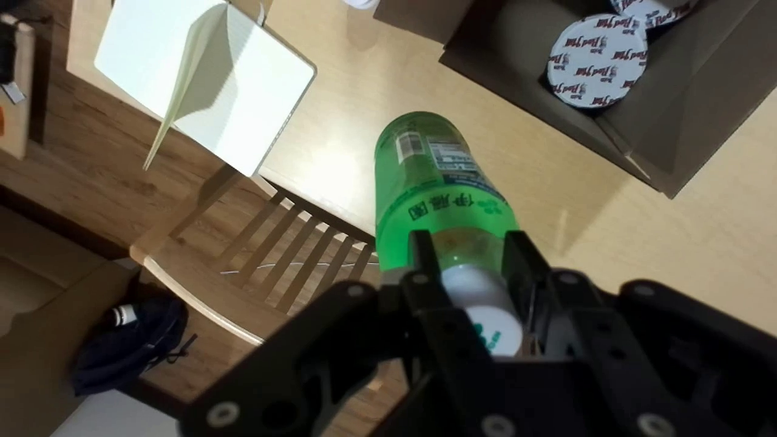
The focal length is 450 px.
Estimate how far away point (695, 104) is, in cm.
35.4
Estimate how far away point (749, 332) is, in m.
0.10
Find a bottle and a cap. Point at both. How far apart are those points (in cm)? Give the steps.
Bottle: at (438, 196), depth ≈ 18.7 cm
Cap: at (597, 62), depth ≈ 47.3 cm
Difference across the image ≈ 25.3 cm
Depth difference = 47.3 - 18.7 = 28.6 cm
Total distance = sqrt(difference across the image^2 + depth difference^2) = sqrt(25.3^2 + 28.6^2) = 38.2 cm
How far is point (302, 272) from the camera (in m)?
0.87
